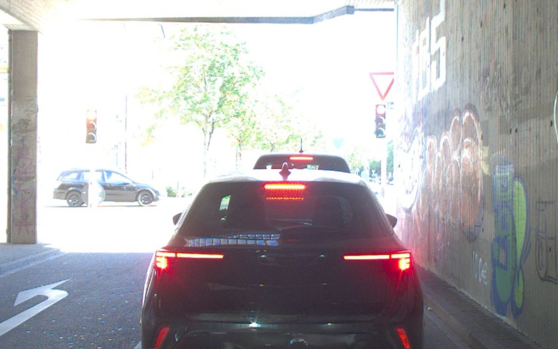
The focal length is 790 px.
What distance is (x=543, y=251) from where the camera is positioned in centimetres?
681

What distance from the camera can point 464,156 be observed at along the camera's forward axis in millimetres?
9935

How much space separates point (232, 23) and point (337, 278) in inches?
550

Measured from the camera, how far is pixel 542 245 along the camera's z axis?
6.93 metres

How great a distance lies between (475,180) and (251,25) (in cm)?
965

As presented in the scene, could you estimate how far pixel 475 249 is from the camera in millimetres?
9332

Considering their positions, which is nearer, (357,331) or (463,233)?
(357,331)

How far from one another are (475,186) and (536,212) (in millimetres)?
2328

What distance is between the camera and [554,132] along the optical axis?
654cm

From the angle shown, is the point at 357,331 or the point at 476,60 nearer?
the point at 357,331

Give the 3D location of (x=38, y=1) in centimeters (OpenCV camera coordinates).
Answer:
(-469, -321, 1577)

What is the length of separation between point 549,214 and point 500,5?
251 cm

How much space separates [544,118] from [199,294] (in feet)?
12.1

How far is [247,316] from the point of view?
4697 mm

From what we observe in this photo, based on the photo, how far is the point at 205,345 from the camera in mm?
4711

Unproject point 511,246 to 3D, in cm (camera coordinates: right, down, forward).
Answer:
(233, 68, 785)

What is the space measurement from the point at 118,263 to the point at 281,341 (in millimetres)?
9622

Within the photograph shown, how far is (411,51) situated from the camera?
14.2 m

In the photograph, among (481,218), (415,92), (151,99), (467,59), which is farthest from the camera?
(151,99)

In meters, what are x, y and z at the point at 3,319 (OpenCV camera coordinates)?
(-2.83, 1.42, 8.35)

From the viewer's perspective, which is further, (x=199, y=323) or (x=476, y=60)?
(x=476, y=60)

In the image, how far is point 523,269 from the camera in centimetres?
740

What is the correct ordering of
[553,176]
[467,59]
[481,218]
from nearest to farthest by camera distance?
[553,176]
[481,218]
[467,59]
